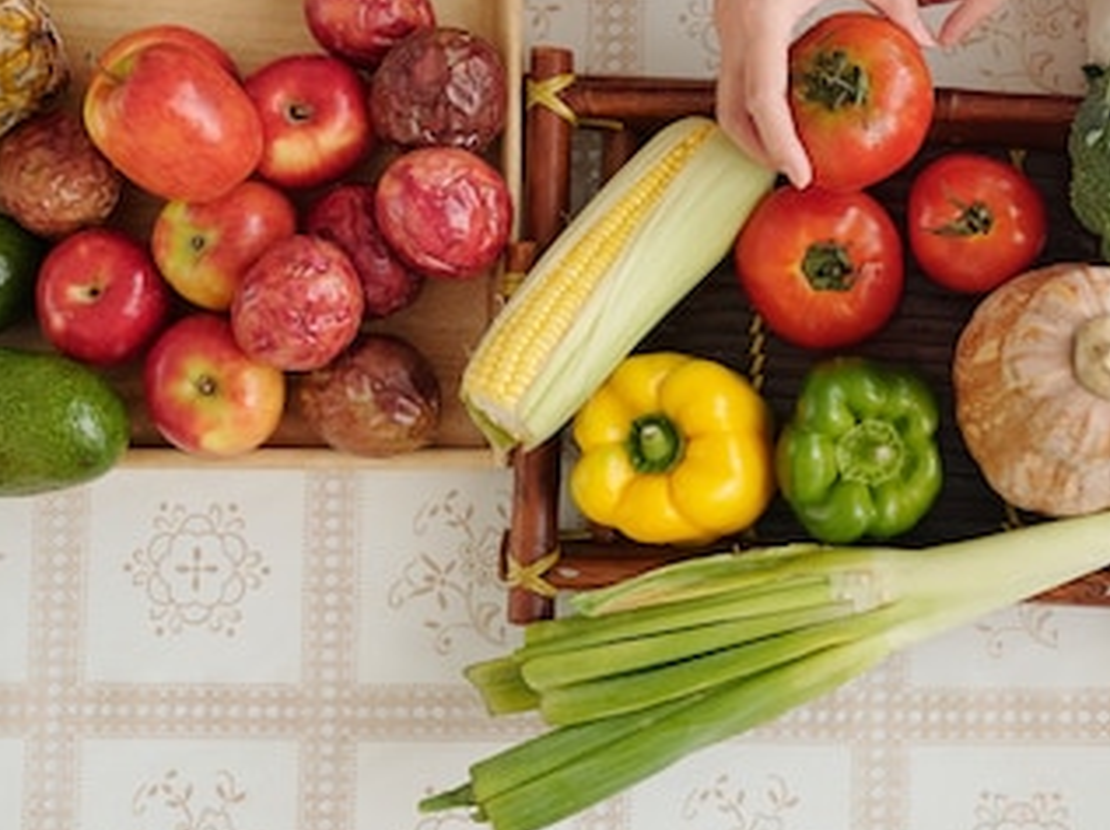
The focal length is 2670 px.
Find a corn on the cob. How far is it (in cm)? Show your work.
Pixel: (611, 278)
Endpoints: (481, 429), (733, 141)
Span in the image = sqrt((733 - 481)^2 + (429 - 141)^2) = 383 px
Actual span: about 17.5 cm
Distance from the camera = focal length * actual span / span in the image = 2670 * 17.5 / 383 = 122.0 cm
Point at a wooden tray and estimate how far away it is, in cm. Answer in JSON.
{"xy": [779, 365], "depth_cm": 127.7}
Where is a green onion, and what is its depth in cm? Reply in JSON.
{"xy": [894, 597], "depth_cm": 119.3}
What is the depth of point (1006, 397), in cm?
117.9
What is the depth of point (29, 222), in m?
1.245
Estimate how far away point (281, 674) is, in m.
1.312
